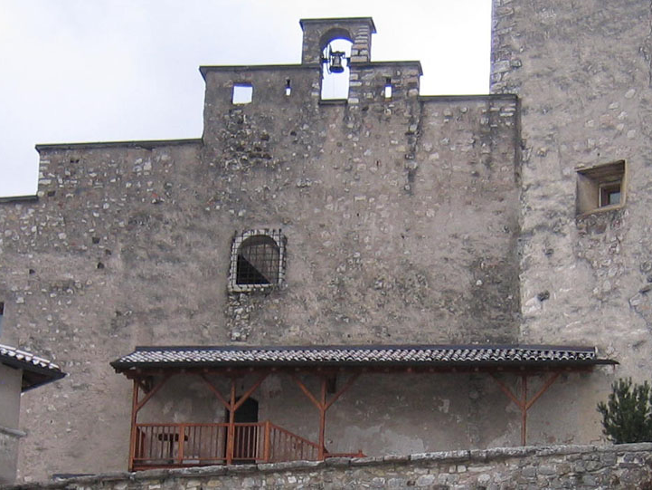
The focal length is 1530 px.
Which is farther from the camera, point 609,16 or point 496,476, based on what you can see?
point 609,16

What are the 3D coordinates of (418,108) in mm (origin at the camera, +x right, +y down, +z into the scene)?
(1889, -2797, 31244)

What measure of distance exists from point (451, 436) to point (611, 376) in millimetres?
3158

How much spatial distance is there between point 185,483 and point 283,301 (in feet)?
29.1

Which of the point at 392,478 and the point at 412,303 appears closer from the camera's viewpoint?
the point at 392,478

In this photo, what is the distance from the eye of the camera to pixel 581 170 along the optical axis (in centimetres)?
2897

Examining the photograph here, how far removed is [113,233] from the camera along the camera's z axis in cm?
3170

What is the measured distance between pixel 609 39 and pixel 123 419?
12073mm

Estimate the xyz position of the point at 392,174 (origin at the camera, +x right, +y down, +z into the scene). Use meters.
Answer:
(1.36, -1.43, 30.96)

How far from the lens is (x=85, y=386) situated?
101ft

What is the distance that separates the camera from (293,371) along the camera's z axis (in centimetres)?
2828

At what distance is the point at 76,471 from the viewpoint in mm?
30110

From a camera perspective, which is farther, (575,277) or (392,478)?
(575,277)

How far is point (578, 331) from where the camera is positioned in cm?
2809

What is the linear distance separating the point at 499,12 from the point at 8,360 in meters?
12.5

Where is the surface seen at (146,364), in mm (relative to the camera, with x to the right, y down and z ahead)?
(-3358, 2227, 28480)

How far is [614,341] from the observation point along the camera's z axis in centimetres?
2755

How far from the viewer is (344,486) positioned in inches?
856

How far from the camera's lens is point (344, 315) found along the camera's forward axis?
99.9 ft

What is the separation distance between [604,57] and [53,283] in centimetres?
1203

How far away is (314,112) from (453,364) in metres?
7.21
